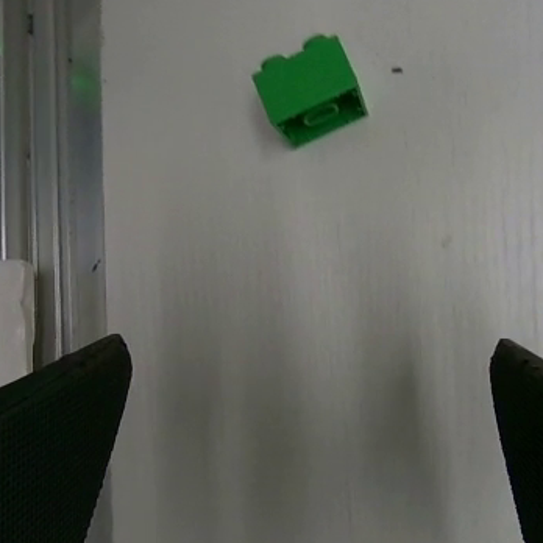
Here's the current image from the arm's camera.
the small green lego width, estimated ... 3.1 centimetres
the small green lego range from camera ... 20.0 centimetres
